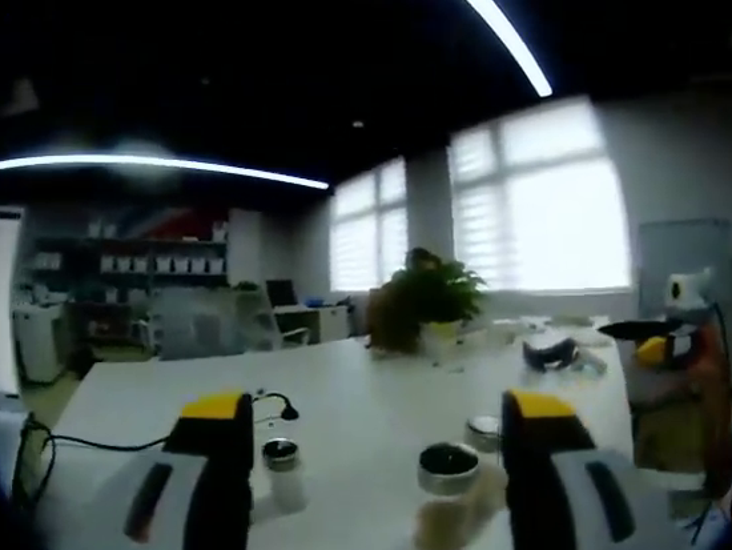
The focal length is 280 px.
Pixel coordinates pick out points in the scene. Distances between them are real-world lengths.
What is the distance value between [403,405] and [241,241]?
4.986 metres

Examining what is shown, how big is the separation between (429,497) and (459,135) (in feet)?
10.467

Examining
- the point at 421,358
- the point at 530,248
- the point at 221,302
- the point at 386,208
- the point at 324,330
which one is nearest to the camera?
the point at 421,358

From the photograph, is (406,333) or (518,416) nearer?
(518,416)

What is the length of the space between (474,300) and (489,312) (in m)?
1.645

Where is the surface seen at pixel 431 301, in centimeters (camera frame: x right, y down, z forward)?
(24.3, 9.9, 100.4)

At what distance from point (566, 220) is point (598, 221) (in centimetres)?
30.2

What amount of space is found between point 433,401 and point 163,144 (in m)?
3.879

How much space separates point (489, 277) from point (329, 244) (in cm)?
282.0

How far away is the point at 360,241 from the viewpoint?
4.014 m

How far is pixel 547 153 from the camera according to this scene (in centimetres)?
194.9

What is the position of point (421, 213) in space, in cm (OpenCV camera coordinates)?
(63.7, -71.1, 312.6)

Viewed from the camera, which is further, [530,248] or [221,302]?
[530,248]

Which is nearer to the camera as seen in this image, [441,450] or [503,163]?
[441,450]

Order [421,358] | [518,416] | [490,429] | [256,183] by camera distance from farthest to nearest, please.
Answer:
[256,183] > [421,358] > [490,429] > [518,416]

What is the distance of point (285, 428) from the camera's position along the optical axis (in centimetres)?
46.0

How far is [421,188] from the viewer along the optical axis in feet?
10.212

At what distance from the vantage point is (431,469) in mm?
179

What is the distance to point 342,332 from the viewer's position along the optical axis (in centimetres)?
331.3

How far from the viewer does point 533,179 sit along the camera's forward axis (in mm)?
2096

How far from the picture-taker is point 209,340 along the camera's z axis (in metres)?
1.223

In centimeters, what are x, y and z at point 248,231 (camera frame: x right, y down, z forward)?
(-226.0, -83.4, 494.5)

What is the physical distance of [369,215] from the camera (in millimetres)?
3872
